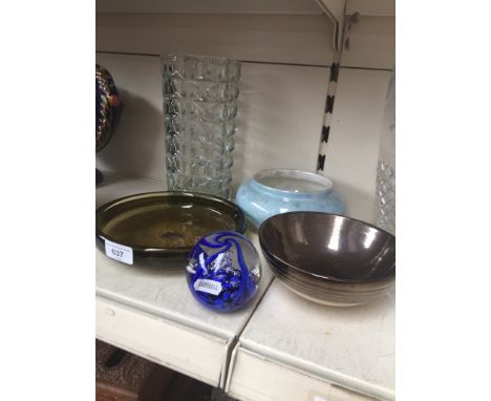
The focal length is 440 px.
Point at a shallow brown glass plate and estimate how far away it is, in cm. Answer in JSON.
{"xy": [165, 222], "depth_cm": 59.8}
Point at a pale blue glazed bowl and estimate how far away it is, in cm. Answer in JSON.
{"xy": [286, 194], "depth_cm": 58.0}
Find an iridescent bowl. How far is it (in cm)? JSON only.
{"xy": [329, 257], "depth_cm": 52.8}
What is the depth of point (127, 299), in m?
0.458
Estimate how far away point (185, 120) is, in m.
0.696
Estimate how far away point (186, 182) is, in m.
0.730
